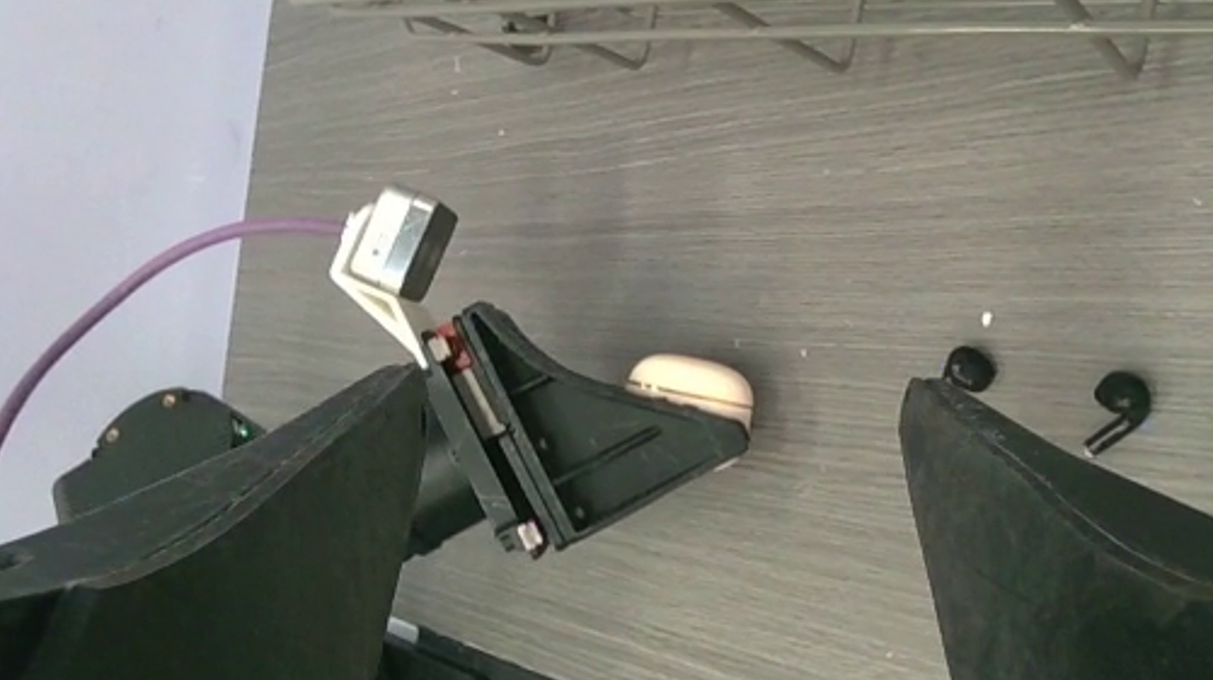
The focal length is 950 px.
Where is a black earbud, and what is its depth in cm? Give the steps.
Location: (1122, 390)
Opposite edges: (1115, 443), (1127, 374)
Size in pixels = √((1127 − 1115)² + (443 − 374)²) = 70 px
True size ≈ 2.4 cm
Depth = focal length × true size ÷ size in pixels = 950 × 2.4 ÷ 70 = 32.6 cm
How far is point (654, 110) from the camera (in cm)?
47.0
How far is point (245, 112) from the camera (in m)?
0.79
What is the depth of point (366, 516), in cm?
12.6
